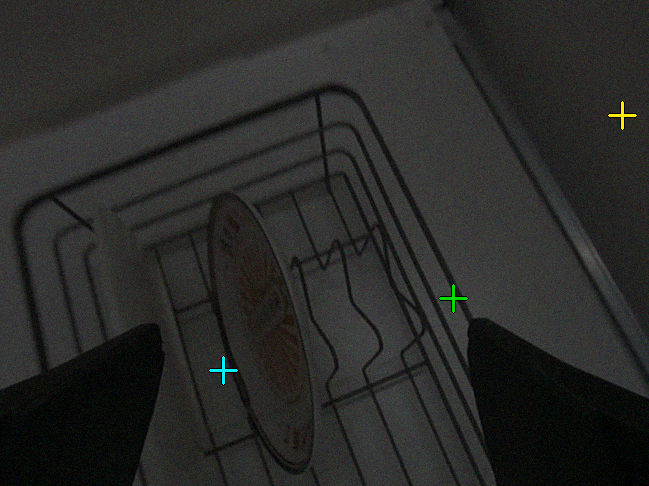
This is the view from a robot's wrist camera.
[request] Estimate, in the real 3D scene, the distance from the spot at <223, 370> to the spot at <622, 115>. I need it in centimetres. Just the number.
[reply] 36
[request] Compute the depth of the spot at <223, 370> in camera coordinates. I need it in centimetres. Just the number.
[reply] 41
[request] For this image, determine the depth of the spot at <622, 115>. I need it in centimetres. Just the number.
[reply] 38
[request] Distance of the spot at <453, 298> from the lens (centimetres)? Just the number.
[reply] 42
